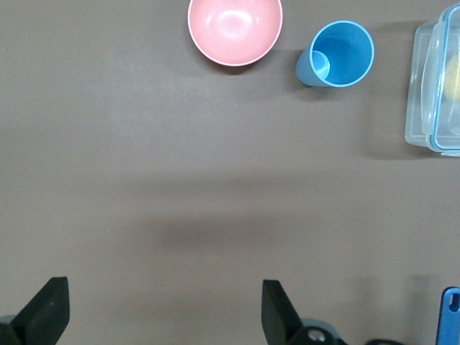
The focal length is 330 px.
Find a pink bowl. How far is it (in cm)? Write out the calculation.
Position in the image: (235, 8)
Endpoints: (188, 16), (281, 16)
Span in pixels = 281 − 188 = 93 px
True span ≈ 13.4 cm
Depth = focal length × true span / span in pixels = 330 × 13.4 / 93 = 47.5 cm
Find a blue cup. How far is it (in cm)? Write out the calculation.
Position in the image: (337, 59)
Endpoints: (335, 22), (335, 87)
Span in pixels = 87 − 22 = 65 px
True span ≈ 9.3 cm
Depth = focal length × true span / span in pixels = 330 × 9.3 / 65 = 47.2 cm
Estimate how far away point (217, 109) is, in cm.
53.4
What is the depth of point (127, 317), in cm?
57.9
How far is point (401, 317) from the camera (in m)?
0.572
